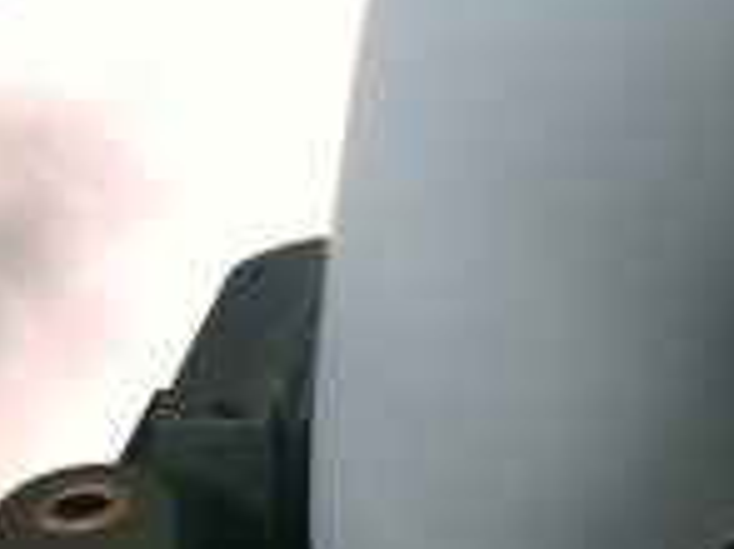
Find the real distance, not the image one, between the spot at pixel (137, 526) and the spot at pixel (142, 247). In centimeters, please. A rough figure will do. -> approx. 29 centimetres
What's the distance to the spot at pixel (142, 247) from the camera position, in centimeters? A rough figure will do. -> approx. 36 centimetres
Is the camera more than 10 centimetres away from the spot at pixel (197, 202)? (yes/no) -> yes
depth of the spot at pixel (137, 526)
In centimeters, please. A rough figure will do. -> approx. 7 centimetres
